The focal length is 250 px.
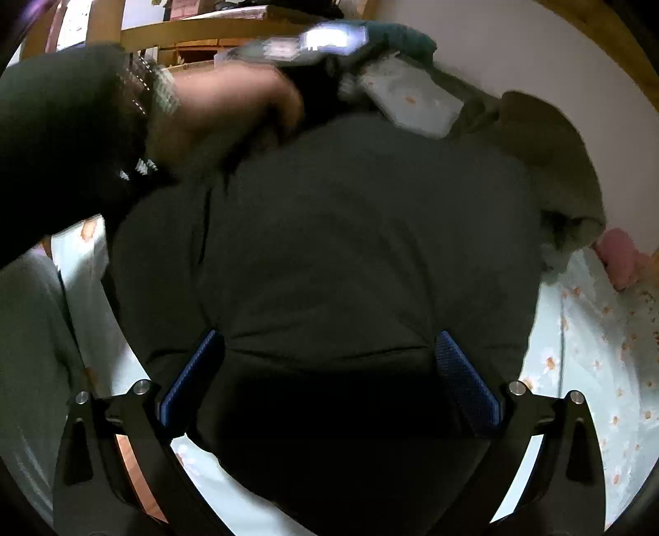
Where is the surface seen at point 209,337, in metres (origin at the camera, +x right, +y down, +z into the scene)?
(-0.049, 0.029, 0.093)

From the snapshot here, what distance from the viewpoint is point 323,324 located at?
0.356 ft

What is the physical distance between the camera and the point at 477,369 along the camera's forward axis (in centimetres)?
7.3

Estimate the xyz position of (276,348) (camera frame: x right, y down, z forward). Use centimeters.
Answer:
(-2.3, 3.6, 10.7)

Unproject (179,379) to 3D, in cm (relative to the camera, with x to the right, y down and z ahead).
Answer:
(-5.1, 3.9, 6.9)

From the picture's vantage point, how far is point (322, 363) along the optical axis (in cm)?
10.3

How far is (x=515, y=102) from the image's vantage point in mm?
311

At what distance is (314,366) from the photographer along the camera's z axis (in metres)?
0.103

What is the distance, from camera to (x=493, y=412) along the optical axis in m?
0.054

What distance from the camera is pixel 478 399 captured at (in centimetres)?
6.4

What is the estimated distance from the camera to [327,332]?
0.107 metres

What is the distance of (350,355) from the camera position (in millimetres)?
103
